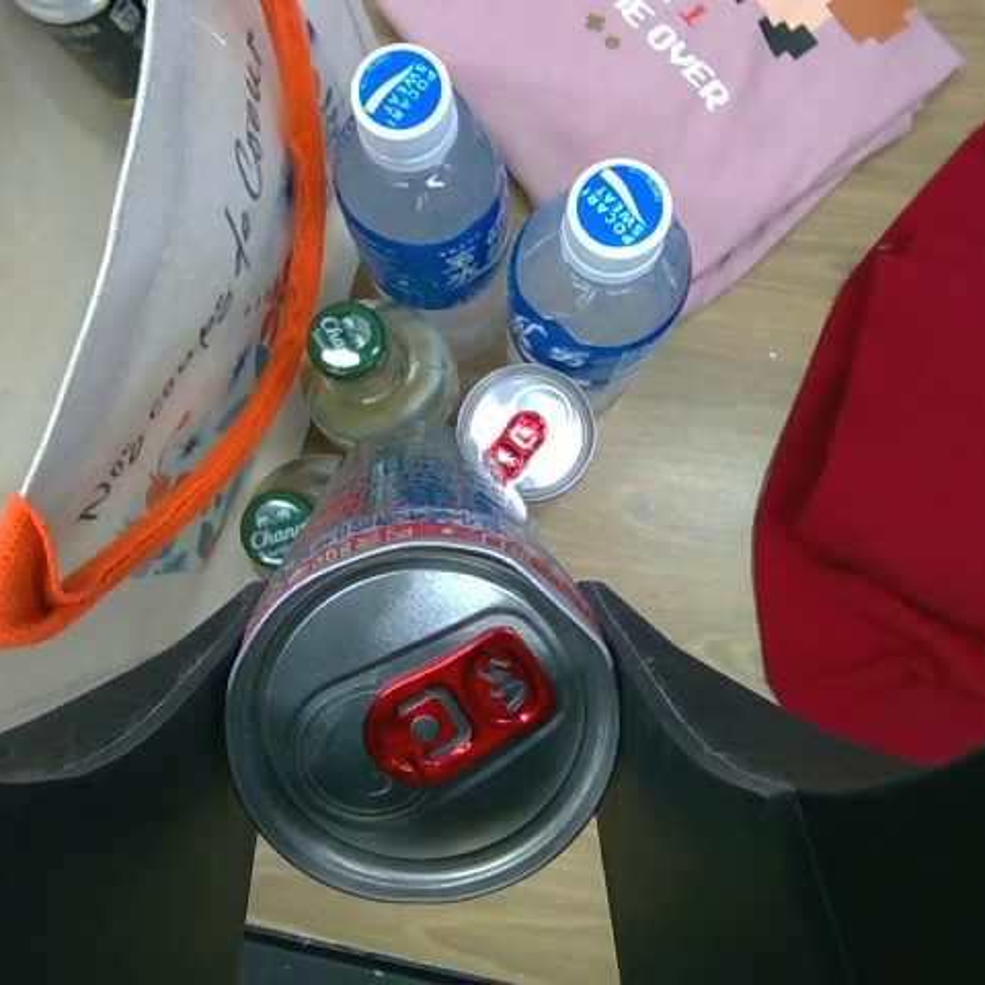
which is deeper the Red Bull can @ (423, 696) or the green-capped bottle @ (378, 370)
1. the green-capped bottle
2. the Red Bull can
1

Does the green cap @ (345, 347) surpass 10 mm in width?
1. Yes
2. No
1

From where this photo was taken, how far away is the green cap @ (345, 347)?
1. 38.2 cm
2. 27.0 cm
2

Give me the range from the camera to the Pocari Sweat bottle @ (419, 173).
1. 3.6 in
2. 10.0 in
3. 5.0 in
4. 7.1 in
2

